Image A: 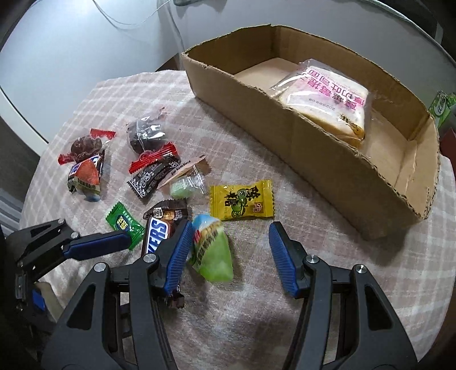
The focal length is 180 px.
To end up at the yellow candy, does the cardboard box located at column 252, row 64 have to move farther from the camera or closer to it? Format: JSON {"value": "closer"}
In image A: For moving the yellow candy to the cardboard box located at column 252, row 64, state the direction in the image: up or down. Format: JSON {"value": "up"}
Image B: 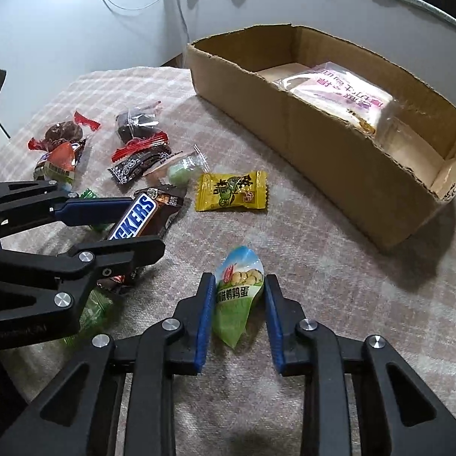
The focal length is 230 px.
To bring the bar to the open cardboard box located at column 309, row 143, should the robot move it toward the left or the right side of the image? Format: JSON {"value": "right"}
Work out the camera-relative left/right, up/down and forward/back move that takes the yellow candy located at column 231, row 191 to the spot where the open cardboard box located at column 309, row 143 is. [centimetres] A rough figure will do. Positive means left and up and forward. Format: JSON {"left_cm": -5, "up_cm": 3, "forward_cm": -2}
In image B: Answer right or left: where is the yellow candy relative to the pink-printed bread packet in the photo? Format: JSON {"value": "left"}
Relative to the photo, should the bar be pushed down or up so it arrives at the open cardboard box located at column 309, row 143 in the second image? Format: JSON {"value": "up"}
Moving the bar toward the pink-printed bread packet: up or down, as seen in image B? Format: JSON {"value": "up"}
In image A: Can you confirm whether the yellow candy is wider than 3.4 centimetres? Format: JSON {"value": false}
